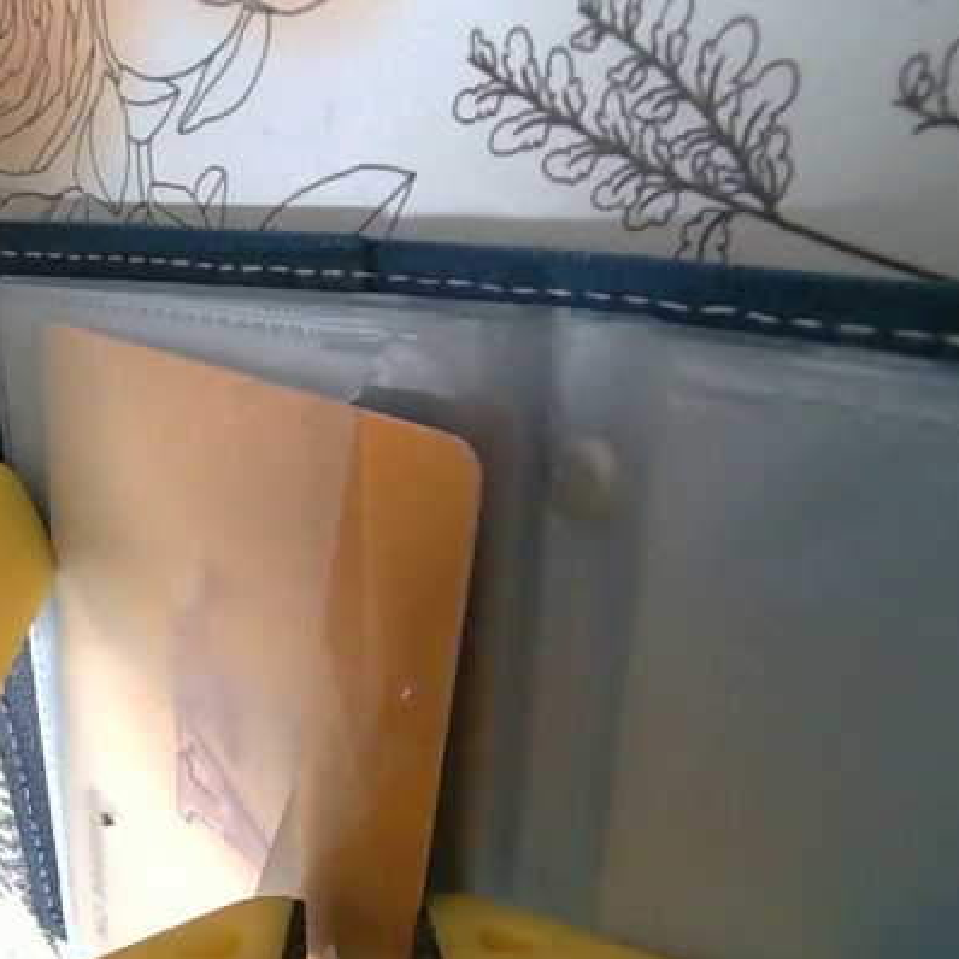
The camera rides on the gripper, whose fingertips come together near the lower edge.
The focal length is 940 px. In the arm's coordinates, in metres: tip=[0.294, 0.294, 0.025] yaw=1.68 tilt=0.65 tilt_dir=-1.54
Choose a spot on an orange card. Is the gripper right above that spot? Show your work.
Orange card: at (292, 651)
Spot straight below the gripper: (358, 936)
Gap right in the image ~ -0.008 m
Gap up in the image ~ 0.028 m
Image right, in the arm's axes = (cos(yaw), sin(yaw)) = (cos(1.68), sin(1.68)) = (-0.109, 0.994)
Image up, in the arm's axes = (-sin(yaw), cos(yaw)) = (-0.994, -0.109)
Move = gap right * image right + gap up * image up = -0.008 * (-0.109, 0.994) + 0.028 * (-0.994, -0.109) = (-0.027, -0.011) m
Goal = tip + move = (0.294, 0.294) + (-0.027, -0.011) = (0.267, 0.283) m
Distance to move = sqrt((-0.027)**2 + (-0.011)**2) = 0.029 m
Lined up (within 0.02 m)? 0.029 >= 0.02, so no
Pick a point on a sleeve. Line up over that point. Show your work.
Sleeve: at (196, 326)
Spot straight below the gripper: (358, 936)
Gap right in the image ~ -0.021 m
Gap up in the image ~ 0.057 m
Image right, in the arm's axes = (cos(yaw), sin(yaw)) = (cos(1.68), sin(1.68)) = (-0.109, 0.994)
Image up, in the arm's axes = (-sin(yaw), cos(yaw)) = (-0.994, -0.109)
Move = gap right * image right + gap up * image up = -0.021 * (-0.109, 0.994) + 0.057 * (-0.994, -0.109) = (-0.054, -0.027) m
Goal = tip + move = (0.294, 0.294) + (-0.054, -0.027) = (0.240, 0.267) m
Distance to move = sqrt((-0.054)**2 + (-0.027)**2) = 0.060 m
Lined up before moving (within 0.02 m)? 0.060 >= 0.02, so no
